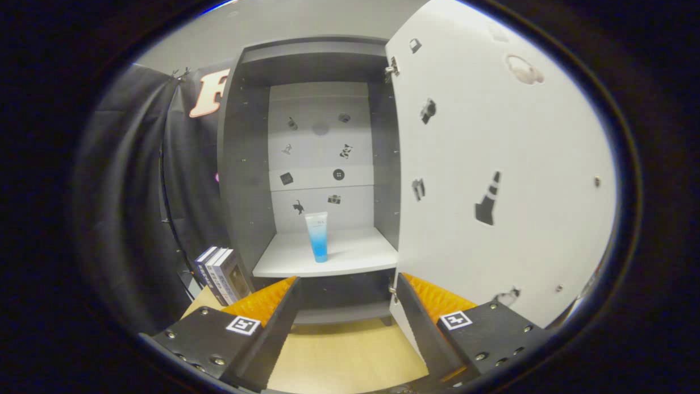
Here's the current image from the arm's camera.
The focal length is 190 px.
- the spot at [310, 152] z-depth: 60.1 cm
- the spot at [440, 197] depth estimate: 25.3 cm
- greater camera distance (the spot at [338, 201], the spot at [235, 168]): the spot at [338, 201]
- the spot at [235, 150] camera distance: 34.6 cm
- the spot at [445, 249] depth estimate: 24.0 cm
